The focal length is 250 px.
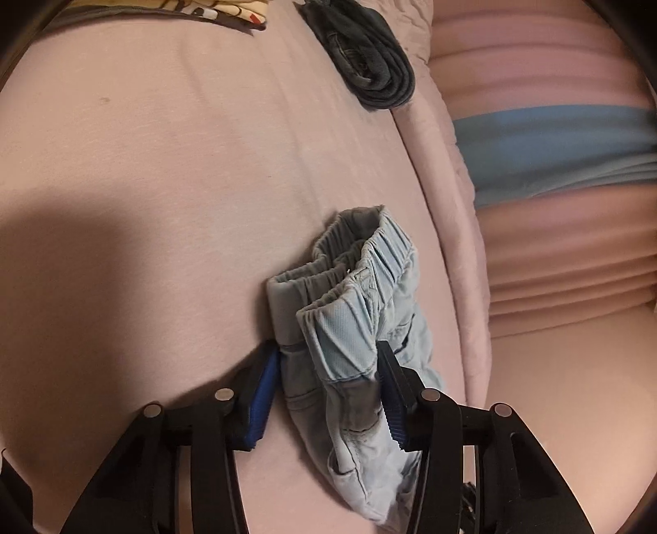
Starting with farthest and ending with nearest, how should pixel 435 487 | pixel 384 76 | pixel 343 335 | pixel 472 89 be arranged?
1. pixel 472 89
2. pixel 384 76
3. pixel 343 335
4. pixel 435 487

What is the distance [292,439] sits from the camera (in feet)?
0.356

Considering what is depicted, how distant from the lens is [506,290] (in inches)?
55.86

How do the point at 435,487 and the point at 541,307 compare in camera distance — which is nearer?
the point at 435,487

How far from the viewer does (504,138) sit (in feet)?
3.162

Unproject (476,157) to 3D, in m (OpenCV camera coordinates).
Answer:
(0.805, -0.669, 1.087)

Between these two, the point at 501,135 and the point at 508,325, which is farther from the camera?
the point at 508,325

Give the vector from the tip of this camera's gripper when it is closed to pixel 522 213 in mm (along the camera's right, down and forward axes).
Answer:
(1141, -427, 1000)

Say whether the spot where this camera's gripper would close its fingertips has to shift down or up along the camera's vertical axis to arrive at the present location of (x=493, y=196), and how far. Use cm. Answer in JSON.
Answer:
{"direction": "up", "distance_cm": 48.6}

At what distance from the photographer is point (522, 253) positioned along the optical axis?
124.5 centimetres

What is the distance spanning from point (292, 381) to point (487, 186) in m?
1.457

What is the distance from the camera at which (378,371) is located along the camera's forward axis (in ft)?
0.318

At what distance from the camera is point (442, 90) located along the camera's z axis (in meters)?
0.958

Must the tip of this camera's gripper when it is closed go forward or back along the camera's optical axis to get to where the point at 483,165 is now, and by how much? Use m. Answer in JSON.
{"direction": "forward", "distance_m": 0.960}

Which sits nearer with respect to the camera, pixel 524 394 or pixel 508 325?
pixel 524 394

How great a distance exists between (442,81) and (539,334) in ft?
5.675

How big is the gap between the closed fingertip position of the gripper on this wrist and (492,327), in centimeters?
190.8

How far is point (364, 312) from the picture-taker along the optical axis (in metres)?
0.093

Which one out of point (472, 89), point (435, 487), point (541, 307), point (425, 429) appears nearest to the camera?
point (435, 487)

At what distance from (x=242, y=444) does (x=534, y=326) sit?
197.8 cm

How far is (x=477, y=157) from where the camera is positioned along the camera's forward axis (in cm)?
108.7

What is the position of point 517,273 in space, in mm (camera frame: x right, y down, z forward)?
(1232, -45, 1321)

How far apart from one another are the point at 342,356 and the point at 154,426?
0.069 metres

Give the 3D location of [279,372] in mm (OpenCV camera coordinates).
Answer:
(-21, 39, 102)

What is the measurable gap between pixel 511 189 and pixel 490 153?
0.225m

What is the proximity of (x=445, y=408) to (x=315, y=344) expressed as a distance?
0.161 ft

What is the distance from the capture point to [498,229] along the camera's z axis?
125.2 centimetres
